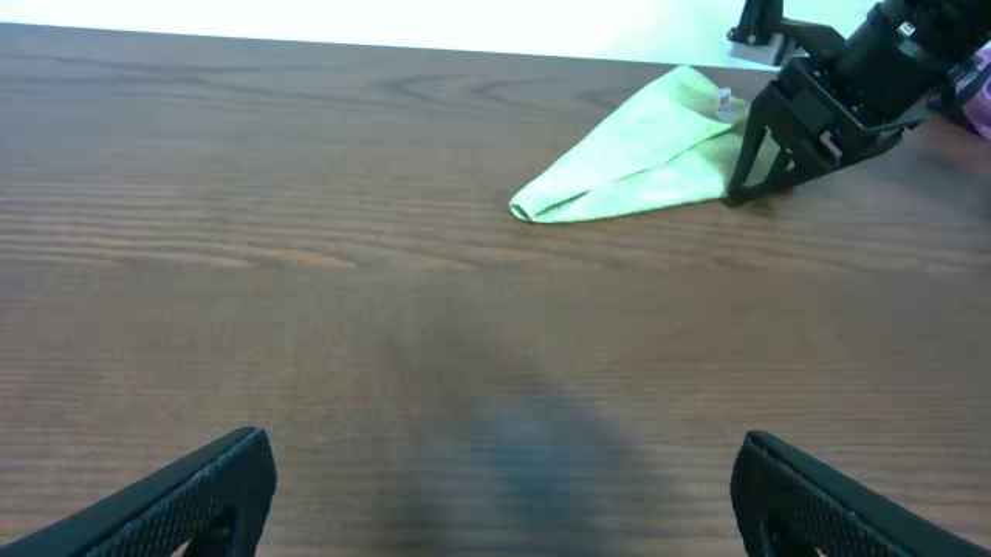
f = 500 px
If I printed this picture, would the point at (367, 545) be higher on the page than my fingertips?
No.
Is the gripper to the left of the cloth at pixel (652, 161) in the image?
Yes.
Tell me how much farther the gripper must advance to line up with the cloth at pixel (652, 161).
34.1 cm.
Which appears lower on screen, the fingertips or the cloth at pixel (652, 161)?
The fingertips.
